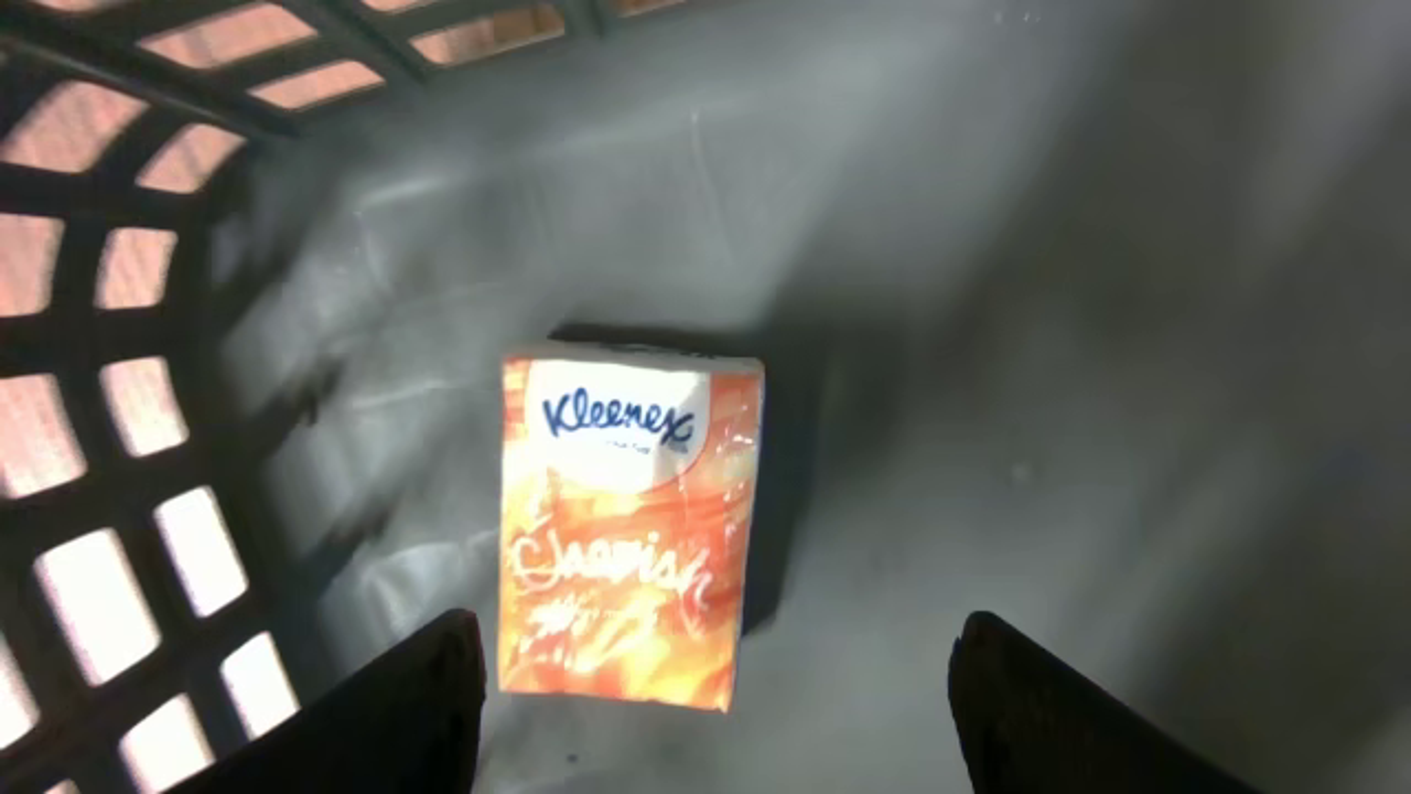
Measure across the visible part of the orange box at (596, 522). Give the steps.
Actual span ≈ 4.6 cm
Opposite edges: (504, 514), (745, 536)
Span in the image = √((745 - 504)² + (536 - 514)²) = 242 px
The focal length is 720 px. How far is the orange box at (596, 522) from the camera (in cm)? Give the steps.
Depth = focal length × actual span / span in the image = 720 × 4.6 / 242 = 13.7 cm
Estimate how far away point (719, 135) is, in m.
0.153
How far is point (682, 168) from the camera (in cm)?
15.5
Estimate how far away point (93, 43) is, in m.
0.098
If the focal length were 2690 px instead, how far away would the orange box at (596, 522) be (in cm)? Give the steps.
Depth = focal length × actual span / span in the image = 2690 × 4.6 / 242 = 51.1 cm
